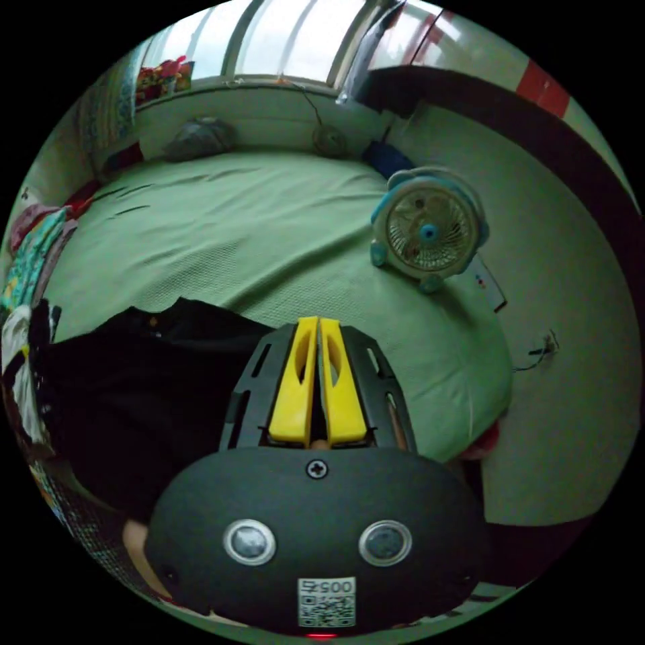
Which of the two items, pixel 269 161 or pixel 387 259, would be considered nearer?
pixel 387 259

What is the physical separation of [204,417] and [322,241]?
47.1cm

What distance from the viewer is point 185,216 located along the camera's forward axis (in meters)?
0.446

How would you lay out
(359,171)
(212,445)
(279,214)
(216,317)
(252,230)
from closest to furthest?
(212,445)
(216,317)
(252,230)
(279,214)
(359,171)

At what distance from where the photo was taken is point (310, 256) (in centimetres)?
43.3

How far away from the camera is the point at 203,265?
380mm

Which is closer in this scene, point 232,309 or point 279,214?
point 232,309

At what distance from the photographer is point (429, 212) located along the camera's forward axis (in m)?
0.376

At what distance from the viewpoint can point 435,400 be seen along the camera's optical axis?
0.378m

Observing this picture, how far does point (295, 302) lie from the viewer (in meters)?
0.385

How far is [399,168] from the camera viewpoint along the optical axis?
2.718ft

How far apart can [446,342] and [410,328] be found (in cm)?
12.7

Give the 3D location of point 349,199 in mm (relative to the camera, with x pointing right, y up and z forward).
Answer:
(105, 526, 671)

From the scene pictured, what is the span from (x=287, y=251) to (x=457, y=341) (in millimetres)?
531

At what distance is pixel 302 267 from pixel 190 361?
30.6 centimetres

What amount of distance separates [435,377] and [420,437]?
14.8cm

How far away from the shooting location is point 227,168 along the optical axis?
0.644 m

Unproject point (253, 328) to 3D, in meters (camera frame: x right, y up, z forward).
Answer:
(-0.129, -0.002, 0.329)

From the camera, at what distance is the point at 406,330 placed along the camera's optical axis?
1.429 ft

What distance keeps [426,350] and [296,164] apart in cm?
104.9

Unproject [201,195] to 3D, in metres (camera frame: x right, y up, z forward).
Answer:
(-0.466, 0.501, 0.519)

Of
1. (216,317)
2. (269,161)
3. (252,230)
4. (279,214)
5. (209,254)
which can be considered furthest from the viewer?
(269,161)

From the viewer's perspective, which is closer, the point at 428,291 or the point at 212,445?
the point at 212,445
